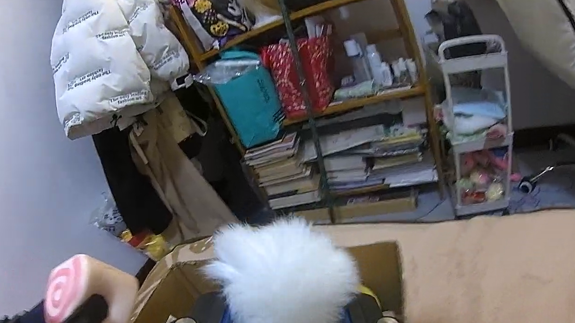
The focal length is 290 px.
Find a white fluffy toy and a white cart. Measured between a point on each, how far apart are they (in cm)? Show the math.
White fluffy toy: at (286, 282), depth ~ 9.2 cm
White cart: at (482, 185), depth ~ 78.8 cm
Difference in the image plane ~ 65.1 cm
Depth difference = 78.8 - 9.2 = 69.6 cm
Straight-line distance = sqrt(difference in the image plane**2 + depth difference**2) = sqrt(65.1**2 + 69.6**2) = 95.3 cm
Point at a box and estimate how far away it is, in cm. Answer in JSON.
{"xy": [174, 284], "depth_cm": 29.7}
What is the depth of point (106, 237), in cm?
106.0
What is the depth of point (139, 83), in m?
0.670
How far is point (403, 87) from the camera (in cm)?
79.1
